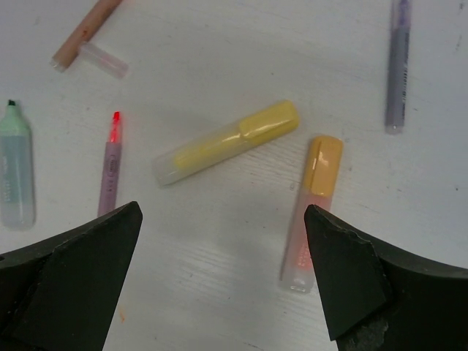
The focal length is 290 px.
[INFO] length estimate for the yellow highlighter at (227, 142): 12.2 cm.
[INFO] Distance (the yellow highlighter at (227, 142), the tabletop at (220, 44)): 8.4 cm.
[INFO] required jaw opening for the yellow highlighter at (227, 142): 2.5 cm.
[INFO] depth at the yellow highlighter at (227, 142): 21.8 cm.
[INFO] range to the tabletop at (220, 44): 23.3 cm.
